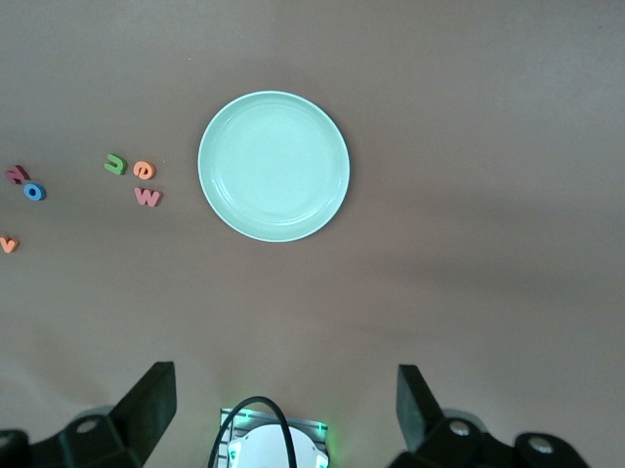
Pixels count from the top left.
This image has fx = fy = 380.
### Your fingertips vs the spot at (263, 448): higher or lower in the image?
higher

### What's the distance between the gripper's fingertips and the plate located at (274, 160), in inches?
15.1 inches

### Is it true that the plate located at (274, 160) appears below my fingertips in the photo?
no

